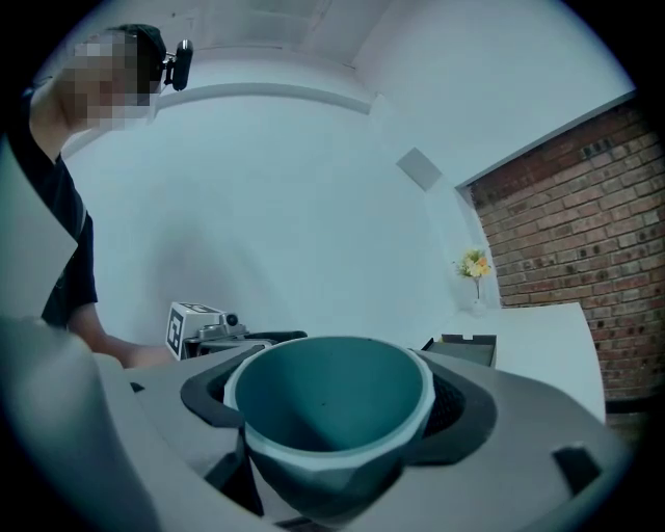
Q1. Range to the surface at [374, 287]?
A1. 52 centimeters

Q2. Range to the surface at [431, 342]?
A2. 42 centimeters

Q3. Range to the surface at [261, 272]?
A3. 40 centimeters

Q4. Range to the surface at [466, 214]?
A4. 62 centimeters

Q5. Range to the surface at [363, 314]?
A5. 49 centimeters

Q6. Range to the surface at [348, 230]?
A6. 53 centimeters

